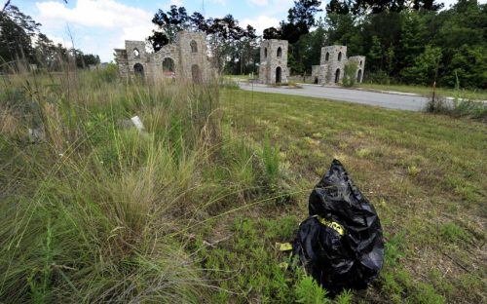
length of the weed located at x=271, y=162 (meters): 0.48
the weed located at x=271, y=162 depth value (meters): 2.70
